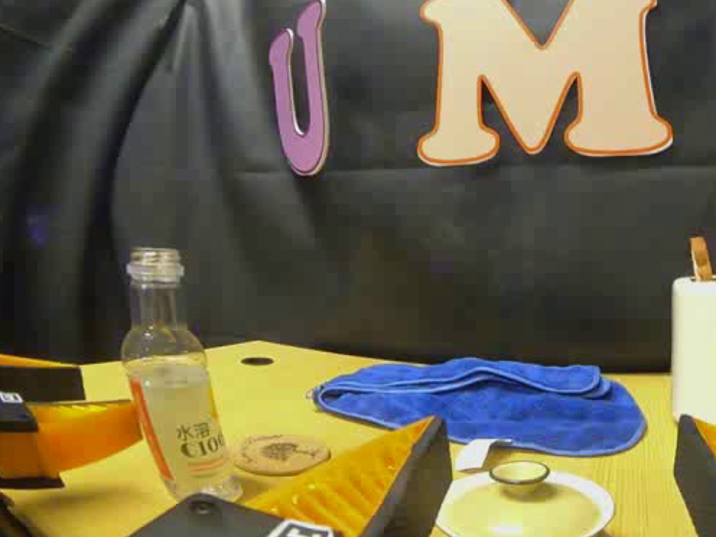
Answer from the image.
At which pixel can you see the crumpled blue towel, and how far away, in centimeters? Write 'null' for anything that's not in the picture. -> <490, 404>, 47.6 cm
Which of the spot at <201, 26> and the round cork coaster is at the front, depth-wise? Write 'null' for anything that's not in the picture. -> the round cork coaster
